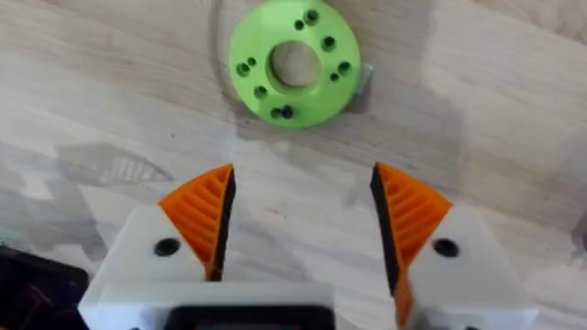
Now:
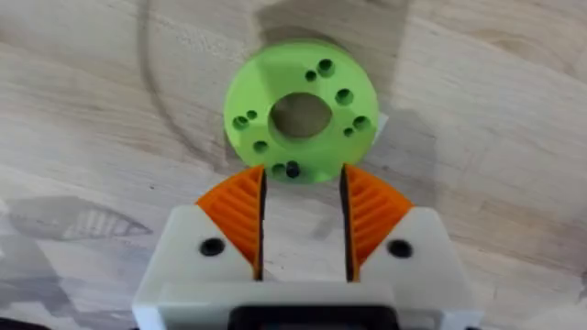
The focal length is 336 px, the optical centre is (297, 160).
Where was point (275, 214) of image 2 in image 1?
[277, 163]
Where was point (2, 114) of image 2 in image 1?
[55, 68]
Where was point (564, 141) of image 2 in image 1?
[539, 91]
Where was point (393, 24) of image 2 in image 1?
out of view
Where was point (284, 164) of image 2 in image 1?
[281, 108]
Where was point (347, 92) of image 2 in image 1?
[332, 40]
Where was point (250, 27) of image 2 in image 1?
out of view
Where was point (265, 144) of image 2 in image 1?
[264, 89]
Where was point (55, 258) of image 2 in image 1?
[92, 203]
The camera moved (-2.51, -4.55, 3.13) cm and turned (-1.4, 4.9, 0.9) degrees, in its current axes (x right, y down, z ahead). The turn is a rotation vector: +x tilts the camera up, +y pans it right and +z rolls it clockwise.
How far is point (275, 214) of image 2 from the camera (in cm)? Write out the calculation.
Match in image 1: (277, 163)
Lens distortion: small
With the camera's turn undone = (277, 163) rotated by (1.4, -4.9, -0.9) degrees = (248, 155)
Parallax in y = 155 - 214 = -59 px
Pixels from centre = 155 - 160 = -5 px
Depth = (focal length * move down - pixels from centre * move ahead) / parallax = (336 * (-4.55) - (-5) * 3.13) / (-59) = (-1528.8 - (-15.65)) / (-59) = -1513.15 / (-59) = 25.6 cm
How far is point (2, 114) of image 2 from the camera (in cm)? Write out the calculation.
Match in image 1: (55, 68)
Lens distortion: small
With the camera's turn undone = (55, 68) rotated by (1.4, -4.9, -0.9) degrees = (5, 57)
Parallax in y = 57 - 114 = -57 px
Pixels from centre = 57 - 160 = -103 px
Depth = (focal length * move down - pixels from centre * move ahead) / parallax = (336 * (-4.55) - (-103) * 3.13) / (-57) = (-1528.8 - (-322.39)) / (-57) = -1206.41 / (-57) = 21.2 cm
